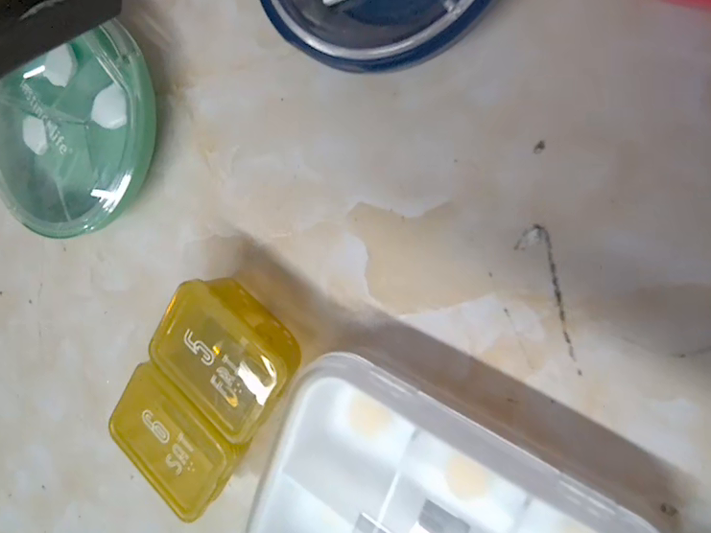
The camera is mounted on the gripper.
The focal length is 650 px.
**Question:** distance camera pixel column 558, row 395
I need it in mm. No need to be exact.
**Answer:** 171

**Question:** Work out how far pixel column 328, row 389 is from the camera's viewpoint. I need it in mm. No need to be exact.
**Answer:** 176

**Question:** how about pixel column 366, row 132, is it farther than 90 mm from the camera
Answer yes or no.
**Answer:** yes

